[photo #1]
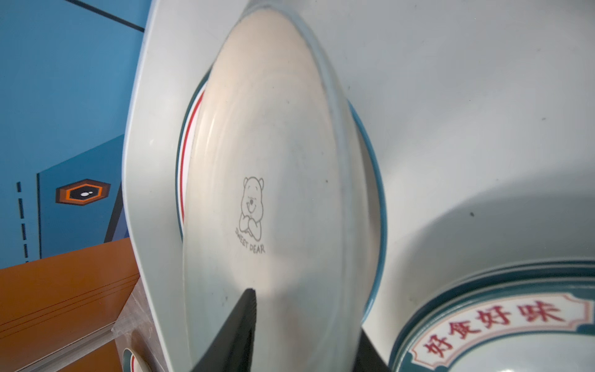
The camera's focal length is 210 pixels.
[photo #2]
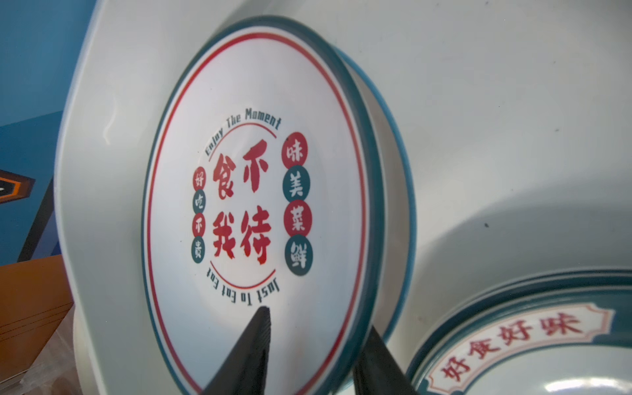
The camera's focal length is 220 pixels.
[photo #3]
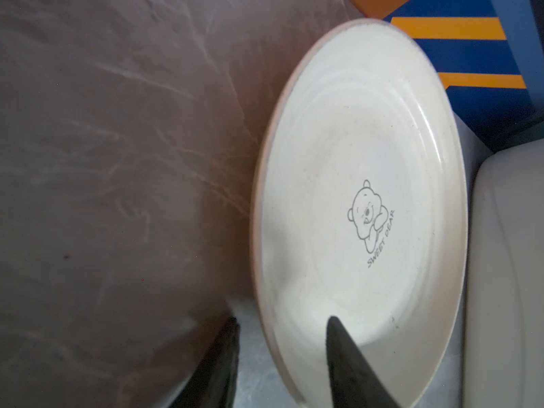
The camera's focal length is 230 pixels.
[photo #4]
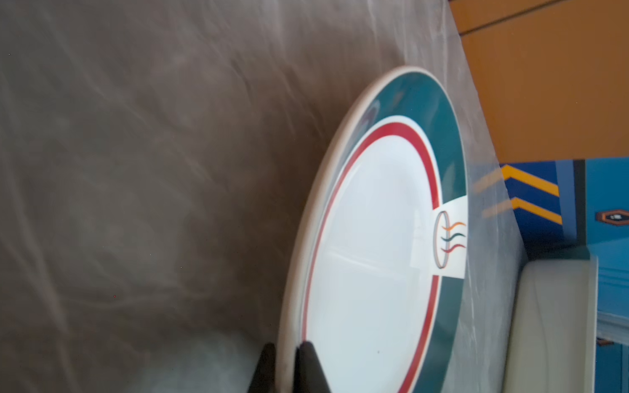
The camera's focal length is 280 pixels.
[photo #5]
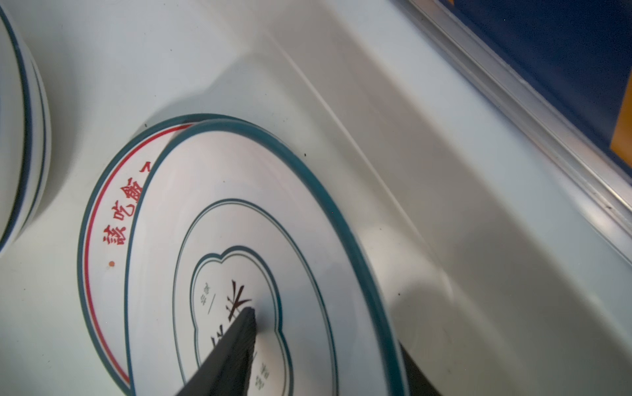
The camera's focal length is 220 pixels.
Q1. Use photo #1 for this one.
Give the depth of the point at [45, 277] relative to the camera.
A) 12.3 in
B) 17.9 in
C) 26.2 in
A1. A

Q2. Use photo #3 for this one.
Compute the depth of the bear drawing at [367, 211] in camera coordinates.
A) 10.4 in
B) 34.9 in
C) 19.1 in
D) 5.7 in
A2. D

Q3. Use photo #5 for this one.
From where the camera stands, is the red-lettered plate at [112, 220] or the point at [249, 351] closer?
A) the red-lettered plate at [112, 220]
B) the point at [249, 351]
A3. B

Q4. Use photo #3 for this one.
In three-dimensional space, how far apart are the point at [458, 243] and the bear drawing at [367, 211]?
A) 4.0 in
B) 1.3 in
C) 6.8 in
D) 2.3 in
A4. A

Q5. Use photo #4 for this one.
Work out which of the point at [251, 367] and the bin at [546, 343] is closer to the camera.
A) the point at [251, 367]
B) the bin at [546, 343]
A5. A

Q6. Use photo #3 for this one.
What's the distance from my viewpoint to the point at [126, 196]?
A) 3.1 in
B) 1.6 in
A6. A

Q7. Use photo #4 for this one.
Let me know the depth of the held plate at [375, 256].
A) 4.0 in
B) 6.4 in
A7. B

